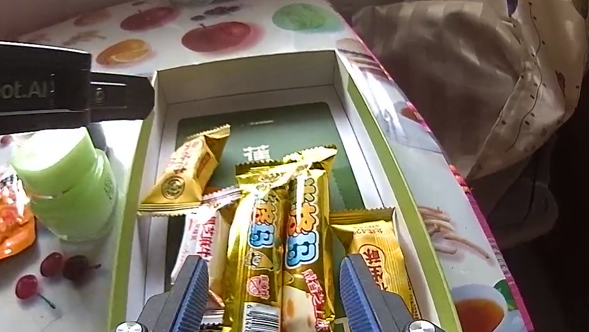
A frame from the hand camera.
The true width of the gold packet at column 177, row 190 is 1.1 inches.
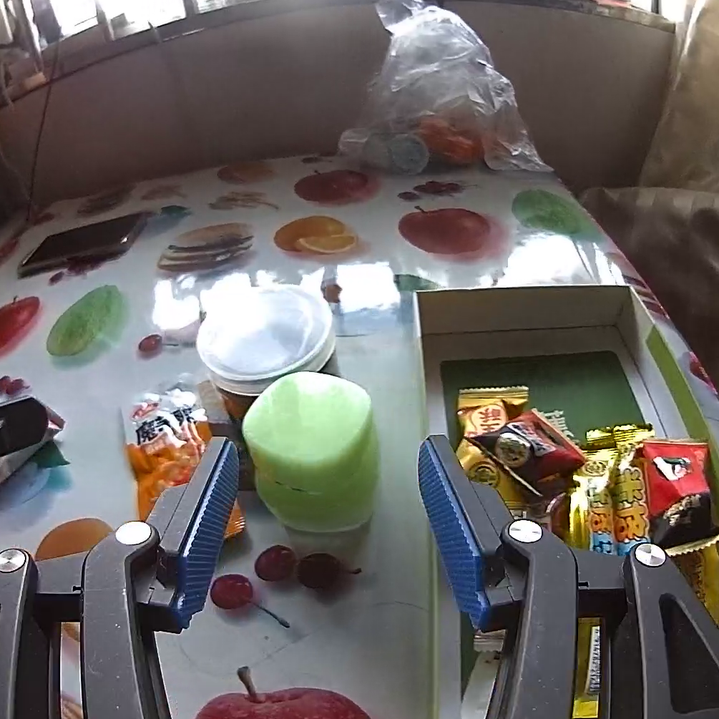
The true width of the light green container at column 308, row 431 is 1.9 inches.
